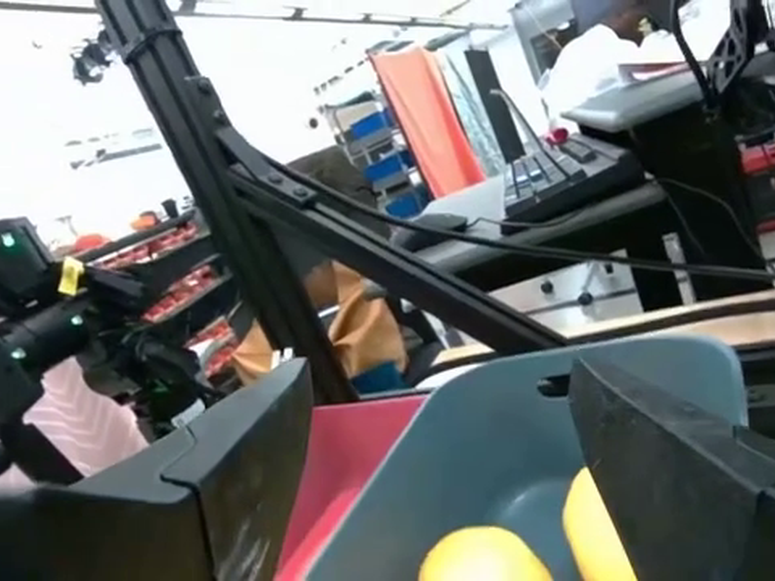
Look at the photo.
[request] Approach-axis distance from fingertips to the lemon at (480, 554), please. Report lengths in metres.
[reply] Roughly 0.059 m.
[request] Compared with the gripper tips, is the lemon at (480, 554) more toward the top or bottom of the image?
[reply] Bottom.
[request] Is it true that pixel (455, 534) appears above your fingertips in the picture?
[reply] No.
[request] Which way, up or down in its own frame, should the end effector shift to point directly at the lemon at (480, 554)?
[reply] Down.
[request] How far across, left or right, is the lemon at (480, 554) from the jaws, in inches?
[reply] 1.0 in right.
